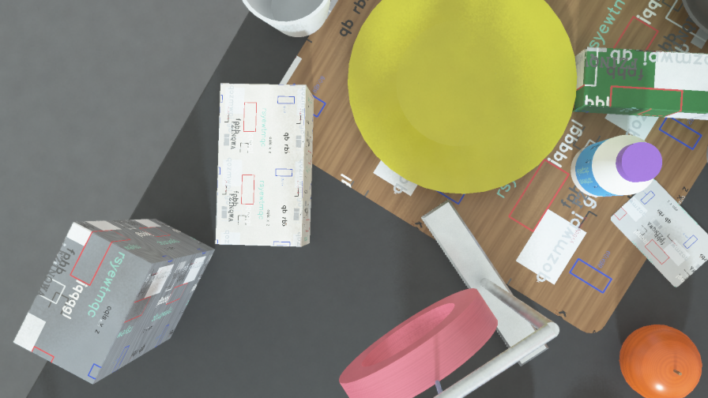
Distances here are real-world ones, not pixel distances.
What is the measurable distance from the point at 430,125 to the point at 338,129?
8.4cm

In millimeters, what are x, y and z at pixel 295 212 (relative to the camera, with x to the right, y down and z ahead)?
(-48, 11, 553)

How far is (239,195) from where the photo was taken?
55.5 centimetres

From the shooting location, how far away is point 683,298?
23.65 inches

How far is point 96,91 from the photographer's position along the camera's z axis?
1475mm

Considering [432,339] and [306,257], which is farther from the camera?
[306,257]

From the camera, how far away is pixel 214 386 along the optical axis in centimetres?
61.8

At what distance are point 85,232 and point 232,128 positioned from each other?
0.153 meters

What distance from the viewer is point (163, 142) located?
1466 mm

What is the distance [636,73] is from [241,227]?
36.0 cm

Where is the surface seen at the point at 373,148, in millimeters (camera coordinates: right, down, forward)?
(17, -46, 596)

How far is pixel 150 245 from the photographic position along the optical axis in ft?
1.653

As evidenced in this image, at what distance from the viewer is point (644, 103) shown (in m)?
0.569

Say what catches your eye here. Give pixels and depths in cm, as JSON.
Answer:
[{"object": "box", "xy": [265, 165], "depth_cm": 55.5}, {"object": "plate", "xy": [462, 89], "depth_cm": 60.8}, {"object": "card", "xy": [663, 233], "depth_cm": 60.1}]

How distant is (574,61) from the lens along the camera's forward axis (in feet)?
1.933

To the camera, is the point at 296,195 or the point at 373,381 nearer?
the point at 373,381

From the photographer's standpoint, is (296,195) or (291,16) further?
(291,16)

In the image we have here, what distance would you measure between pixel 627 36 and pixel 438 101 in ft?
0.595
